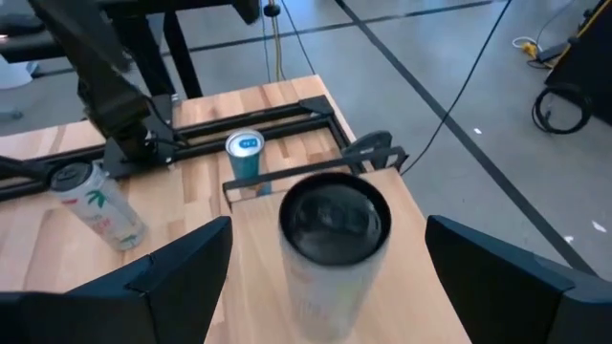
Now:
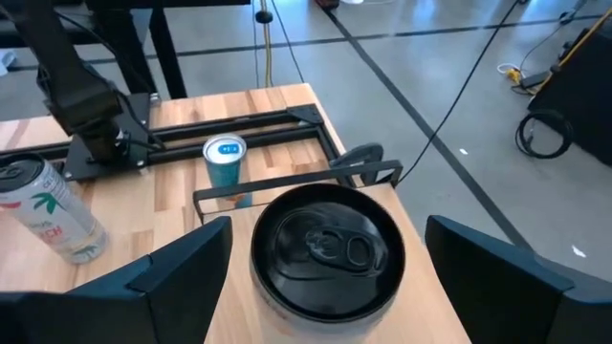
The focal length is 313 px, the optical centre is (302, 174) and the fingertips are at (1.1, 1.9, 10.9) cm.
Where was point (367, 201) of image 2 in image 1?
[367, 185]
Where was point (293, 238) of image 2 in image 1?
[309, 216]
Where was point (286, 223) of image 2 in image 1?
[303, 204]
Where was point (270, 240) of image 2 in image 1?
[293, 216]
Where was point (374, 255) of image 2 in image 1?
[372, 226]
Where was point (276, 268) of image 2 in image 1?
[300, 236]
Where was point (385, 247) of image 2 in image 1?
[379, 219]
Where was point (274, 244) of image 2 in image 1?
[295, 220]
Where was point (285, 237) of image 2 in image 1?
[303, 215]
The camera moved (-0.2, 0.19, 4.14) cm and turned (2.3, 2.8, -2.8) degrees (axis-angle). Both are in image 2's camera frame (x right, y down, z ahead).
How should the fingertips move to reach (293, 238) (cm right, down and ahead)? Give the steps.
Match in image 1: (309, 216)
Lens distortion: small
Corrected for the turn = (309, 216) rotated by (-2.3, -2.8, 2.8) degrees = (291, 229)
Disparity in y = 229 - 238 = -9 px, too small to triangulate
Depth: about 11.8 cm
Right of the camera = (x - centre x) * depth / focal length = (293 - 302) * 11.8 / 313 = -0.3 cm
Down from the camera = (y - centre y) * depth / focal length = (238 - 174) * 11.8 / 313 = 2.4 cm
From the fingertips = (right, down, depth) - fingertips = (-0.3, 2.4, 11.8) - (1.1, 1.9, 10.9) = (-1.4, 0.5, 0.9) cm
Between the fingers? maybe
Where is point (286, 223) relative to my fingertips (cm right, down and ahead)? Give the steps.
Match in image 1: (303, 204)
Lens distortion: small
Corrected for the turn = (303, 204) rotated by (-2.3, -2.8, 2.8) degrees = (286, 216)
Disparity in y = 216 - 223 = -7 px, too small to triangulate
Depth: about 12.2 cm
Right of the camera = (x - centre x) * depth / focal length = (286 - 302) * 12.2 / 313 = -0.6 cm
Down from the camera = (y - centre y) * depth / focal length = (223 - 174) * 12.2 / 313 = 1.9 cm
From the fingertips = (right, down, depth) - fingertips = (-0.6, 1.9, 12.2) - (1.1, 1.9, 10.9) = (-1.7, 0.0, 1.3) cm
Between the fingers? maybe
